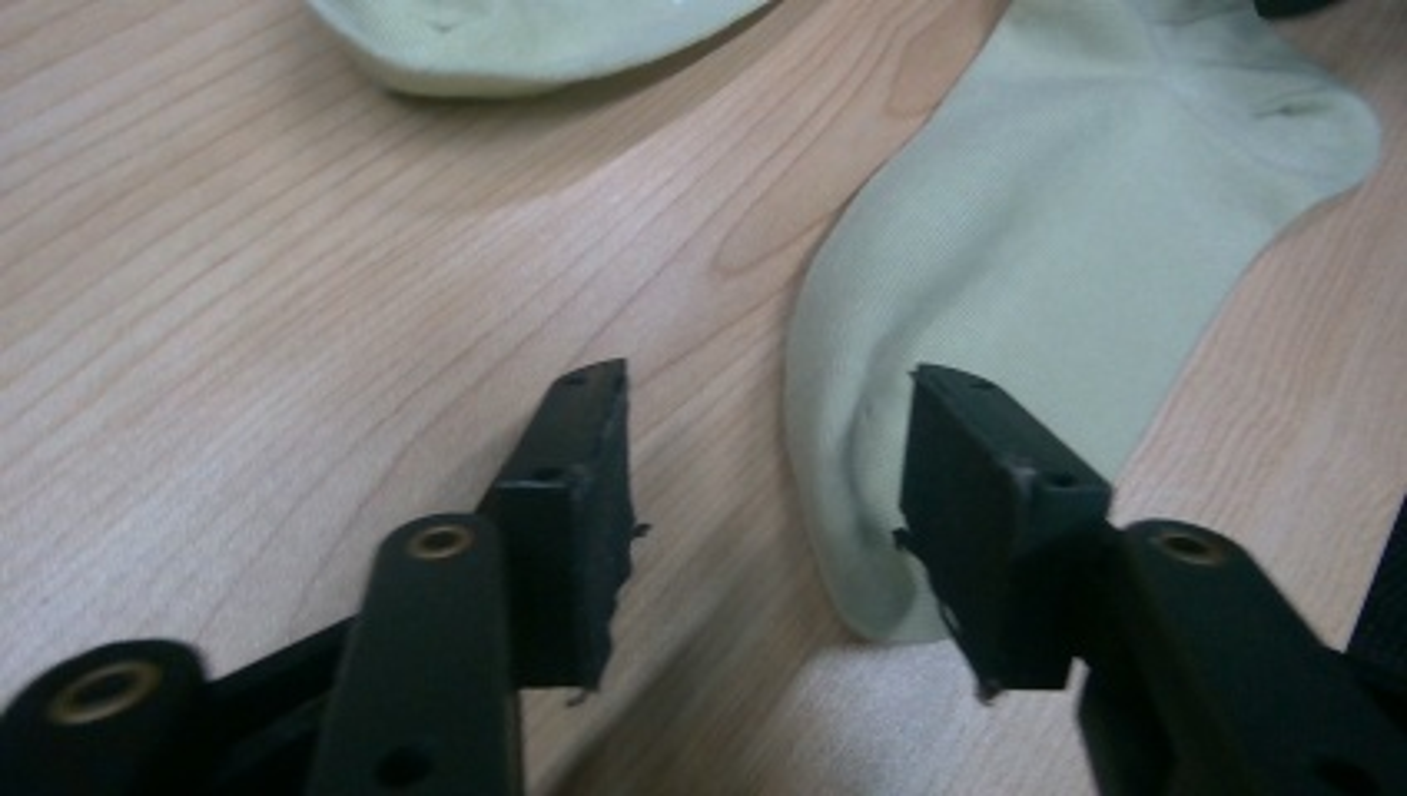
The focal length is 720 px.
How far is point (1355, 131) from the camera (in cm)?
17.0
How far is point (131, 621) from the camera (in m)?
0.096
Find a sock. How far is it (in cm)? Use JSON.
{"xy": [1036, 250], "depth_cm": 14.7}
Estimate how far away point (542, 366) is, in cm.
12.0
